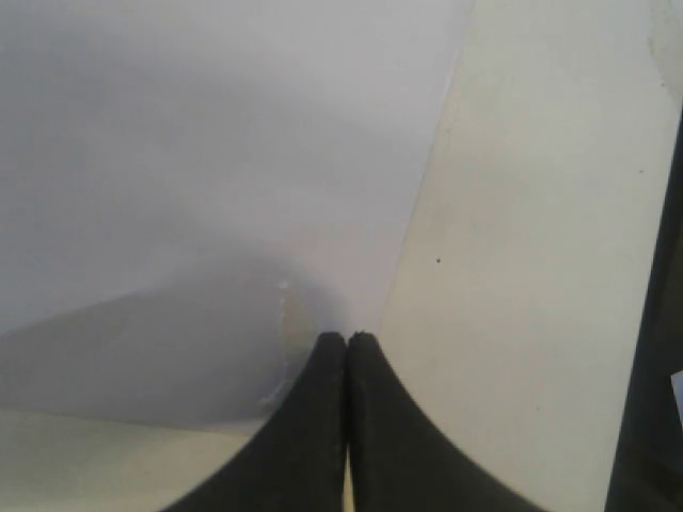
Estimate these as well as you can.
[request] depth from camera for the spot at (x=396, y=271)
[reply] 13.2 cm
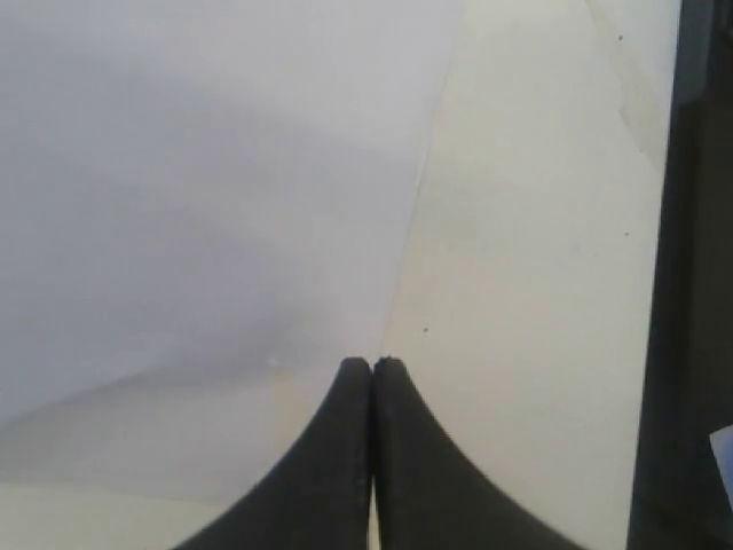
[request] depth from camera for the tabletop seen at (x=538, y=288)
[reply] 17.6 cm
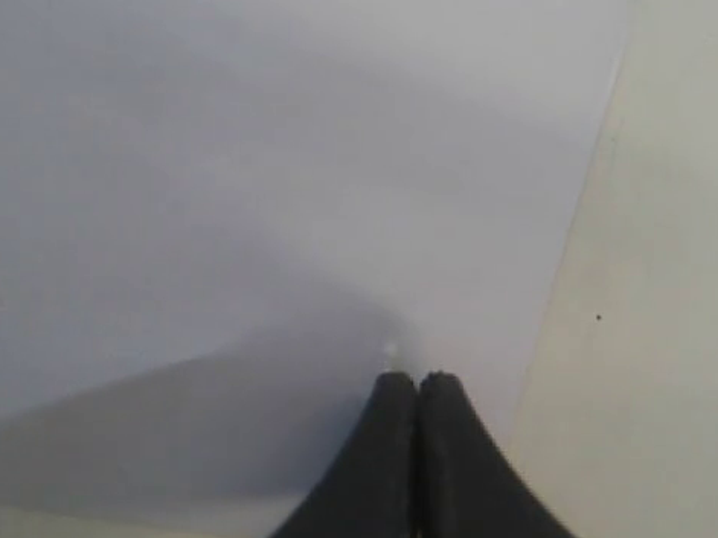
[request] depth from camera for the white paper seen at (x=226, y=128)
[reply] 11.4 cm
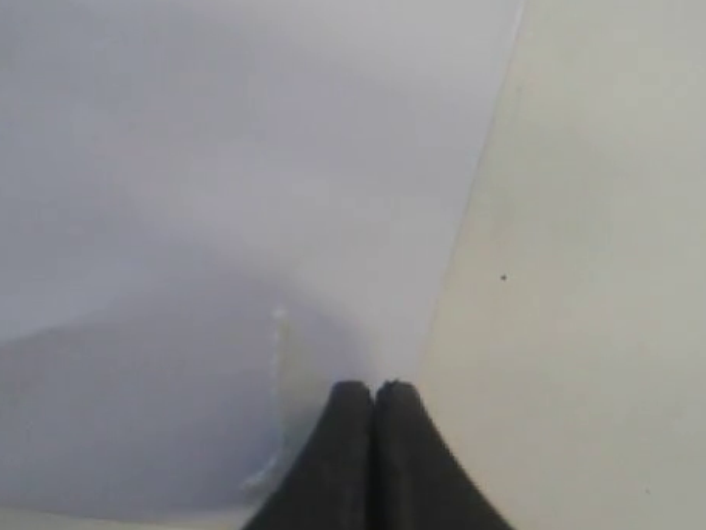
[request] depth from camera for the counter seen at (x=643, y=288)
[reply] 15.3 cm
